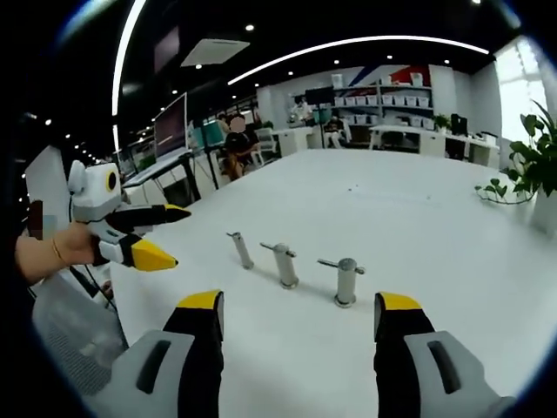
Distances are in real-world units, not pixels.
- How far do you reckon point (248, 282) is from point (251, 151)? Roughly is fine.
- 238 cm
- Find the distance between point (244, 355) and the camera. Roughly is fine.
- 15 cm or so.
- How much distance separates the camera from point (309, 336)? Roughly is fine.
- Its depth is about 17 cm.
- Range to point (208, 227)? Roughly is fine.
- Roughly 43 cm from the viewpoint.
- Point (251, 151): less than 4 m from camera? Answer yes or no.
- Yes.
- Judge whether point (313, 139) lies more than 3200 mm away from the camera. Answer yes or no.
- Yes.
